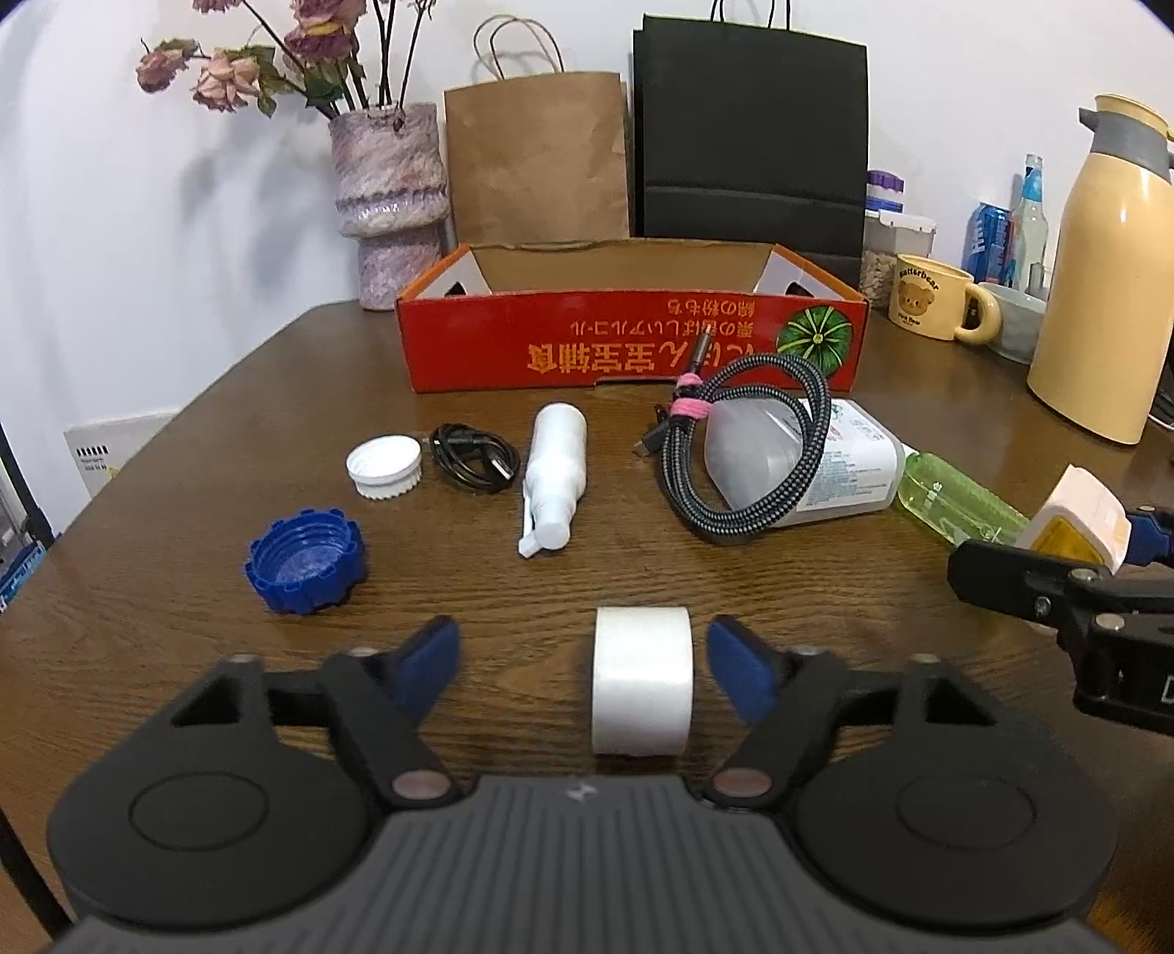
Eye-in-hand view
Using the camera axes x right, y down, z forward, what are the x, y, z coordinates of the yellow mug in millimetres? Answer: (376, -213, 477)
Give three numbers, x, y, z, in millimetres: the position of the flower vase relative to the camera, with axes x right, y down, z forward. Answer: (-203, -327, 494)
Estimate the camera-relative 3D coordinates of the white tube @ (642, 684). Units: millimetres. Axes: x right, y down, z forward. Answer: (15, 50, 134)
